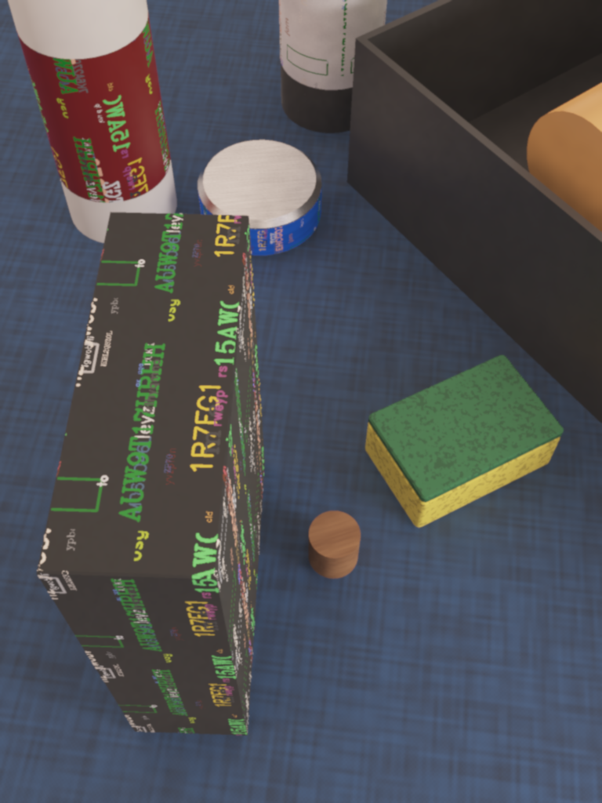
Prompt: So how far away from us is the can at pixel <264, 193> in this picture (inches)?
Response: Around 24.1 inches.

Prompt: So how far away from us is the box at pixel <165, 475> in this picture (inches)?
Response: Around 11.9 inches.

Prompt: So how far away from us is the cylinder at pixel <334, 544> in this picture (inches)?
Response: Around 18.9 inches.

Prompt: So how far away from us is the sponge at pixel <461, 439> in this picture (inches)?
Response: Around 19.9 inches.

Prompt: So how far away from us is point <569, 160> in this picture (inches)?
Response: Around 19.6 inches.

